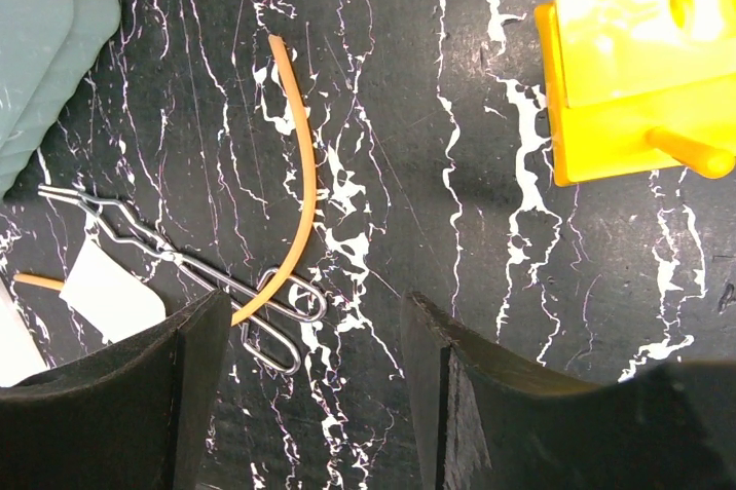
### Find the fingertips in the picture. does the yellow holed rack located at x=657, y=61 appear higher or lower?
higher

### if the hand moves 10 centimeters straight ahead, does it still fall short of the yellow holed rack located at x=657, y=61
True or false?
false

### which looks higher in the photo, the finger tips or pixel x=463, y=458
the finger tips

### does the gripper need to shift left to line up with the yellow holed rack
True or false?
false

